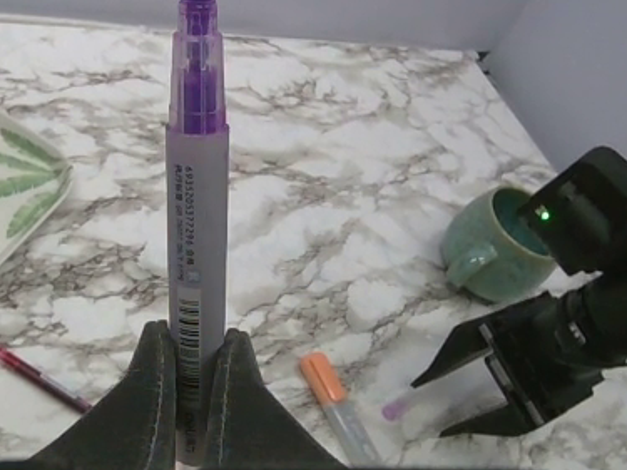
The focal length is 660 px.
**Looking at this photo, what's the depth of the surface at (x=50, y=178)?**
Around 0.542 metres

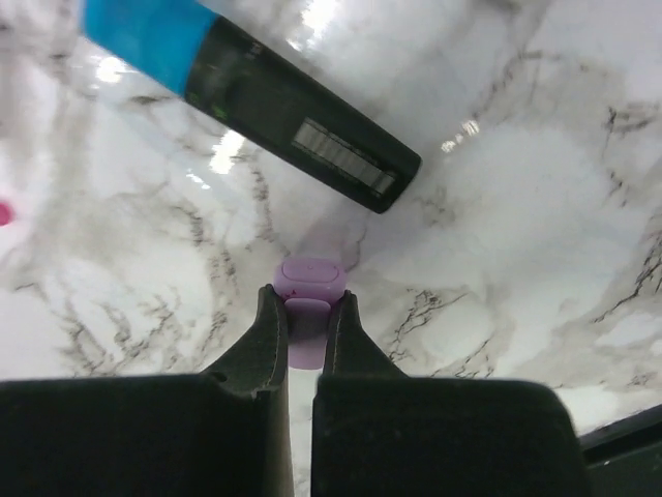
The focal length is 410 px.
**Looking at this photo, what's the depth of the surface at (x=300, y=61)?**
Around 0.124 metres

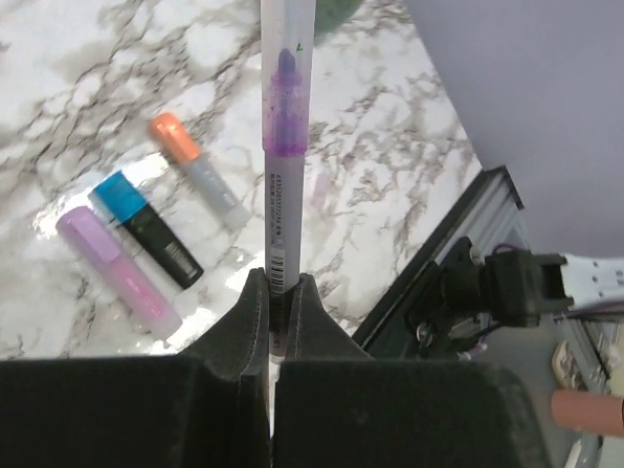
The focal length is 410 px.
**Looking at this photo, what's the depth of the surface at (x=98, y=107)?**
Around 0.321 metres

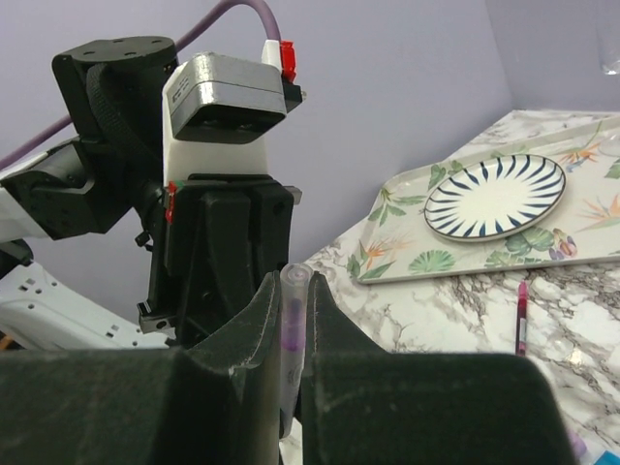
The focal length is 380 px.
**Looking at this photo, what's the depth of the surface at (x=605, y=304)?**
Around 0.389 metres

